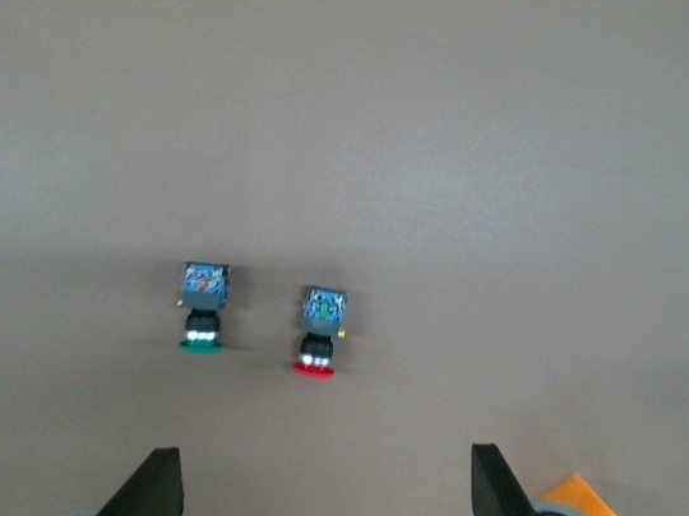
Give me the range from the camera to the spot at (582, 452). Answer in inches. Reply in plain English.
The camera is separated from the spot at (582, 452) by 18.0 in.
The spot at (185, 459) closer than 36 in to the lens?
Yep
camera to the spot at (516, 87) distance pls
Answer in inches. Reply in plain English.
Along the camera's viewing axis, the spot at (516, 87) is 17.1 in out.
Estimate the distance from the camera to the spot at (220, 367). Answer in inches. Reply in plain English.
Looking through the camera, the spot at (220, 367) is about 18.0 in away.
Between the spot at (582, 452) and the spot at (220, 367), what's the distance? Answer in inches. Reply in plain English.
The estimated distance from the spot at (220, 367) to the spot at (582, 452) is 13.9 in.
